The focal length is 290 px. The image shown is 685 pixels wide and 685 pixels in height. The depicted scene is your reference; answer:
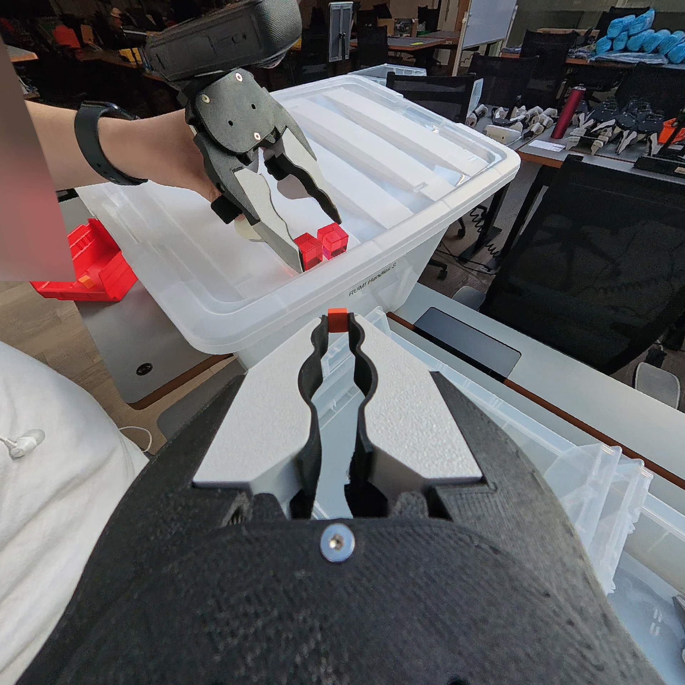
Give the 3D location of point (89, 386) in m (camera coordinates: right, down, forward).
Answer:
(-1.346, 0.233, 1.531)

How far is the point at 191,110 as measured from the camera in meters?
0.21

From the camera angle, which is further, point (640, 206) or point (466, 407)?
point (640, 206)

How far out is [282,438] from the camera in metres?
0.07

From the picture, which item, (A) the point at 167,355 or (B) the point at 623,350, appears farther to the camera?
(B) the point at 623,350

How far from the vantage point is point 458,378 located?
58.5cm

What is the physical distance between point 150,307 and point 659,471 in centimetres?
119.8

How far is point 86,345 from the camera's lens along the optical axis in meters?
1.71

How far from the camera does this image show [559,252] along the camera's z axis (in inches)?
34.96

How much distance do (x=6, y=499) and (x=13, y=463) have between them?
2.5 centimetres

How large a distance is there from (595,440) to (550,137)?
175.8cm

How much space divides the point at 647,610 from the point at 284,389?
0.67 metres

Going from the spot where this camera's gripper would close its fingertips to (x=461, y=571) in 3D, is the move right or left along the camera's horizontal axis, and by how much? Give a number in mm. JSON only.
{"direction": "right", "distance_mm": 21}

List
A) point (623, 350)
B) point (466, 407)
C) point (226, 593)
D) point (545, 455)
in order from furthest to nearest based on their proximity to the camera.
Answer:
point (623, 350)
point (545, 455)
point (466, 407)
point (226, 593)

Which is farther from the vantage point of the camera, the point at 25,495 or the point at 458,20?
the point at 458,20

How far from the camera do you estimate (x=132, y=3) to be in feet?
13.49

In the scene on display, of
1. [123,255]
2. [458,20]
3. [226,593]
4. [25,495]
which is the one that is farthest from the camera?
[458,20]

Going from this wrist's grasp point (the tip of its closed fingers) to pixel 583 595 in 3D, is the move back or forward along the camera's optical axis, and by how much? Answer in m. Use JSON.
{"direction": "back", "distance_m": 0.106}

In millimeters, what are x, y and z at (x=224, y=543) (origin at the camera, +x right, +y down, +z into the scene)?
(-20, 35, 50)

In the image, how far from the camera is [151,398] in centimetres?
63.7

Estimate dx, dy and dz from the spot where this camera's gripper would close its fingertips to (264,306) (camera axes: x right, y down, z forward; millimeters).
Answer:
(-70, -20, 111)

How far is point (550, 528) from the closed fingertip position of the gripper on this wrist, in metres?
0.12

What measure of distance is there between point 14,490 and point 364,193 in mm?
442

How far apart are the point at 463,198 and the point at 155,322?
0.77 m

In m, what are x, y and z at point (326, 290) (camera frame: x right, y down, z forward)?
(-0.016, -0.052, 0.290)

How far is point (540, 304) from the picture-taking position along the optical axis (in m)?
0.98

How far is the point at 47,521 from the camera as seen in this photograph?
22.8 cm
